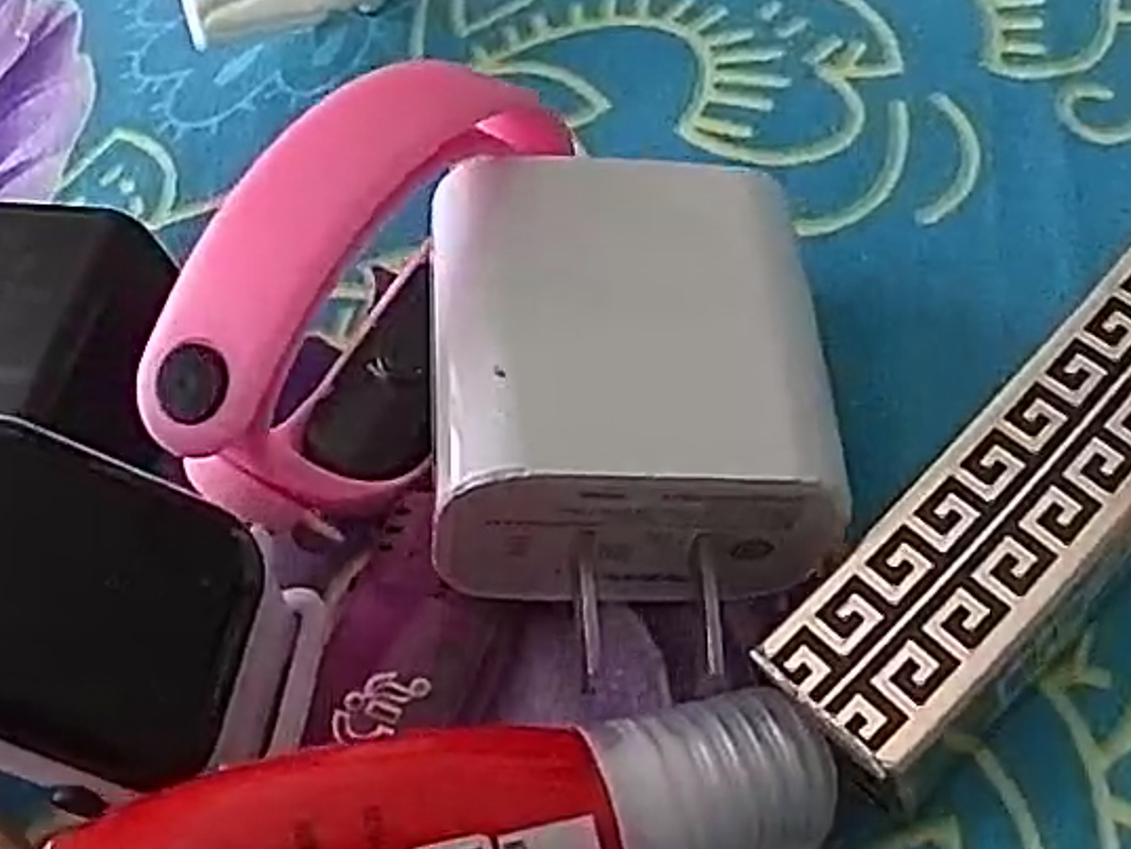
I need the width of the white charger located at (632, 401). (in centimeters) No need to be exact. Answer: About 4 centimeters
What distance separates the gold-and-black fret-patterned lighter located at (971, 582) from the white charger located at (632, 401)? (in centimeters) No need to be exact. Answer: About 4 centimeters
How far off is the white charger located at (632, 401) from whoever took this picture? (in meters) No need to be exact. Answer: About 0.12 meters
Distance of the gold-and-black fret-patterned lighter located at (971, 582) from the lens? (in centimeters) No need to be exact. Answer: About 11 centimeters
